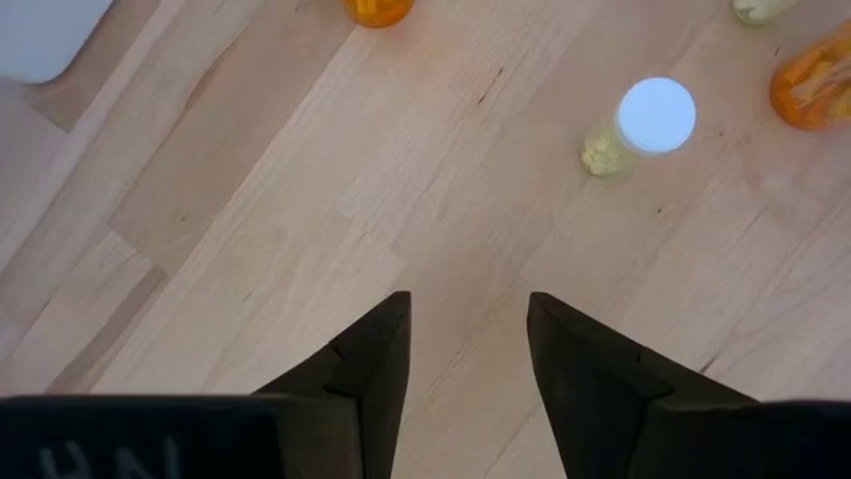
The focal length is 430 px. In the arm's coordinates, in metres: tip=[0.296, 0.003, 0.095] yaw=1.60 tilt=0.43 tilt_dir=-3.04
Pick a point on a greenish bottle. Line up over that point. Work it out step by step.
Greenish bottle: pixel (652, 121)
Going straight down, the gripper lands at: (458, 298)
Gap right in the picture ≈ 0.067 m
Gap up in the picture ≈ 0.064 m
Picture right, in the arm's axes = (cos(yaw), sin(yaw)) = (cos(1.60), sin(1.60)) = (-0.029, 1.000)
Picture up, in the arm's axes = (-sin(yaw), cos(yaw)) = (-1.000, -0.029)
Move = gap right · picture right + gap up · picture up = 0.067 · (-0.029, 1.000) + 0.064 · (-1.000, -0.029) = (-0.066, 0.065) m
Goal = tip + move = (0.296, 0.003) + (-0.066, 0.065) = (0.230, 0.068) m
Length of the move = √((-0.066)² + 0.065²) = 0.093 m
Already lined up (within 0.02 m)? 0.093 ≥ 0.02, so no
